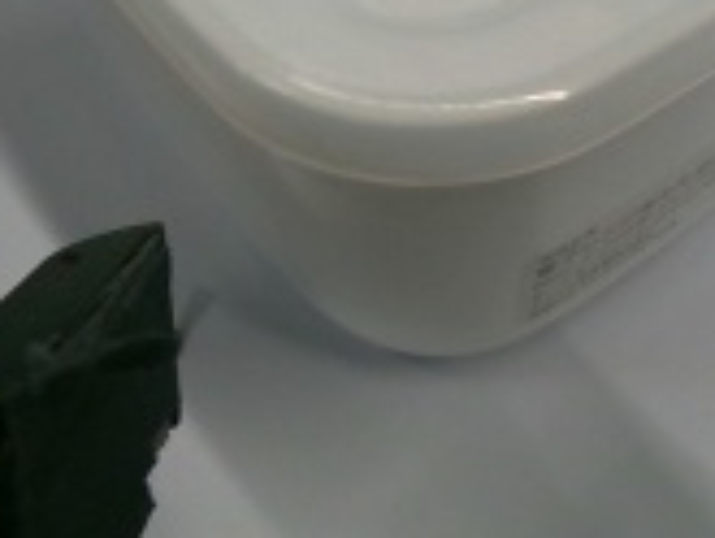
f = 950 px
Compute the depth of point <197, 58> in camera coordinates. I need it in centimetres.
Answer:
roughly 9.6 cm
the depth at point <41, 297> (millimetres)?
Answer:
roughly 82 mm
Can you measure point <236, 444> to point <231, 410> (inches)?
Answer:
roughly 0.2 in
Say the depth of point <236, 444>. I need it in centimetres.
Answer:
roughly 14.4 cm
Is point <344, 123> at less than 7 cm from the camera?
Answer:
no
